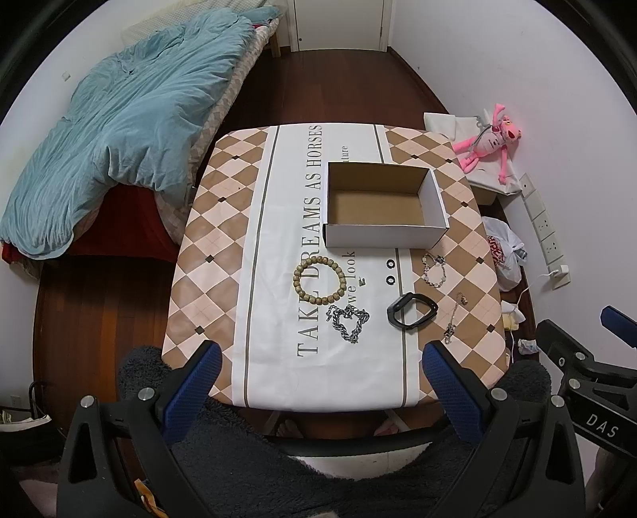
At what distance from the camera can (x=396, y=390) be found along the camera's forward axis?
30.4cm

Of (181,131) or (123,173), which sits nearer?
(123,173)

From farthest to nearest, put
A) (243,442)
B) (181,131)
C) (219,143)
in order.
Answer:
(219,143)
(181,131)
(243,442)

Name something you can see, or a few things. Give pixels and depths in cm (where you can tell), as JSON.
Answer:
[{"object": "black band", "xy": [412, 311]}, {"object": "beaded bracelet", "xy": [317, 281]}, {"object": "thin silver pendant chain", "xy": [451, 328]}, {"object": "tiny dark charm", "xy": [361, 281], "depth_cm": 36.3}, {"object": "table", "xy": [223, 222], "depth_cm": 40.6}, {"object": "sparkly bracelet", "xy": [433, 270]}]

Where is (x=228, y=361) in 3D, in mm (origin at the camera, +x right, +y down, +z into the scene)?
(-134, 132, 324)

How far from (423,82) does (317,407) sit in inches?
76.72

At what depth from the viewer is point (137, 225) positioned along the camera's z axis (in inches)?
20.45

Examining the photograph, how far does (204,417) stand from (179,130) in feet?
1.804

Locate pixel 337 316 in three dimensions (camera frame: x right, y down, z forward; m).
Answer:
(0.024, 0.064, 0.344)

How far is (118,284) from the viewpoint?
2.750 feet

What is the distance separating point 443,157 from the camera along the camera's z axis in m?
0.456

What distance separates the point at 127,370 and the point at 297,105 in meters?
1.514

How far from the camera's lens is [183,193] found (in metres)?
0.463

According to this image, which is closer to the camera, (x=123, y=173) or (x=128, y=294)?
(x=123, y=173)

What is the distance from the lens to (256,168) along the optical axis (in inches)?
17.78

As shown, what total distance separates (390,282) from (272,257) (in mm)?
187

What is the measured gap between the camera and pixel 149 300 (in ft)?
2.680

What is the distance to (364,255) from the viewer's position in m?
0.378
